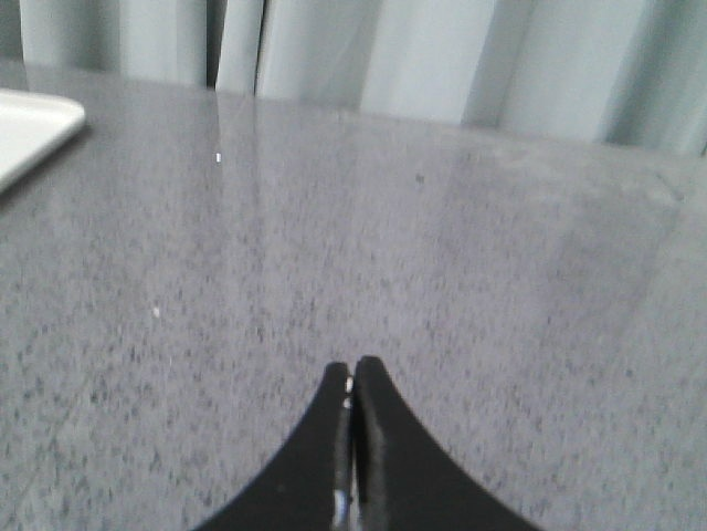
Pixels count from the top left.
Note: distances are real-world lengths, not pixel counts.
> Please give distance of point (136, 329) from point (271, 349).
57 mm
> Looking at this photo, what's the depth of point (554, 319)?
289 mm
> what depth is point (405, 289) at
293 mm
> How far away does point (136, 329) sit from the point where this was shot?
231 mm
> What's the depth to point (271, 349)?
233 mm
